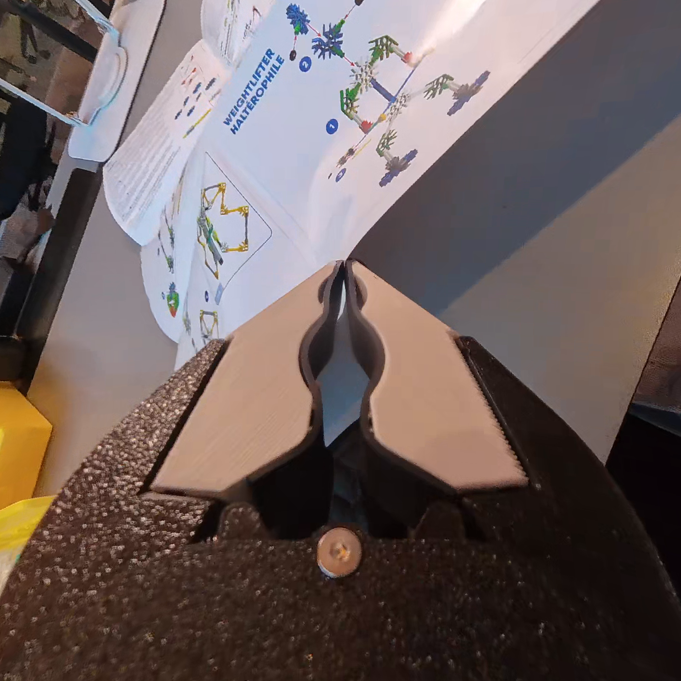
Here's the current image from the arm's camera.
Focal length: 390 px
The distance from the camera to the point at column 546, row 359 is 6.9 inches.
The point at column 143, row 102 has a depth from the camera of 17.7 inches.
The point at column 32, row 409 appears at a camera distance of 19.1 inches.
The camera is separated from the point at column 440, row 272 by 8.2 inches.
